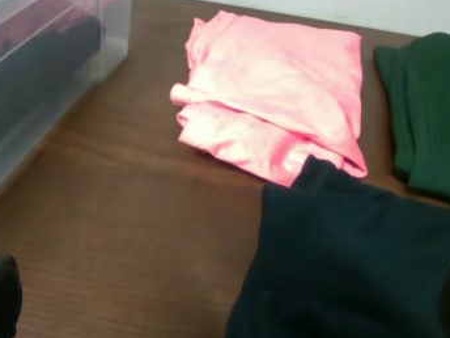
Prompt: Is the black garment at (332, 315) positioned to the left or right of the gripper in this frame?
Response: Confirmed: right.

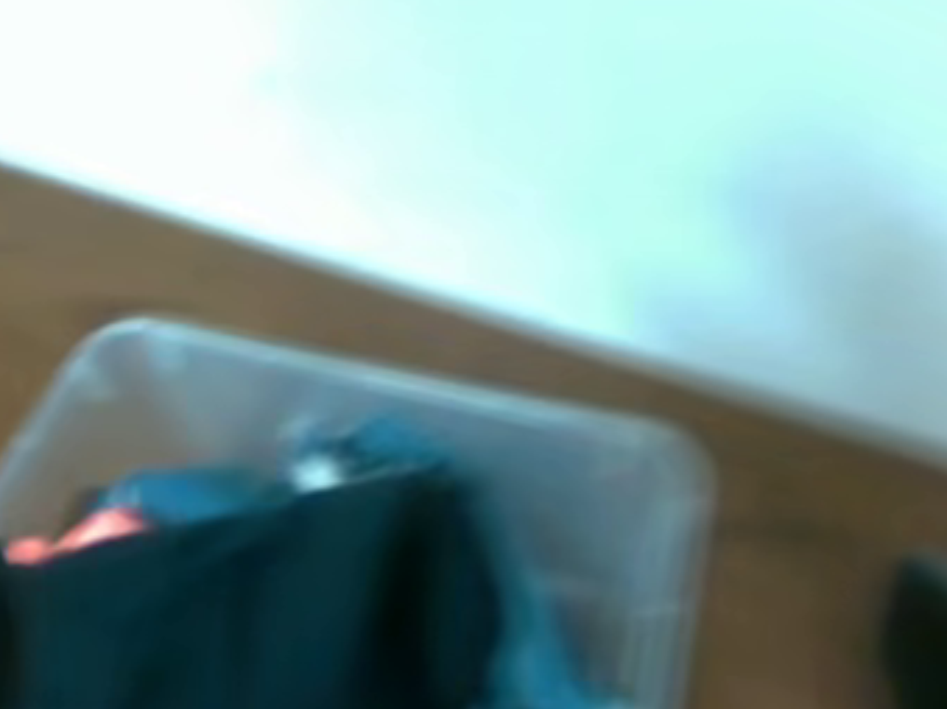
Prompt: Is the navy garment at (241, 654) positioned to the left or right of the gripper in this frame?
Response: Confirmed: left.

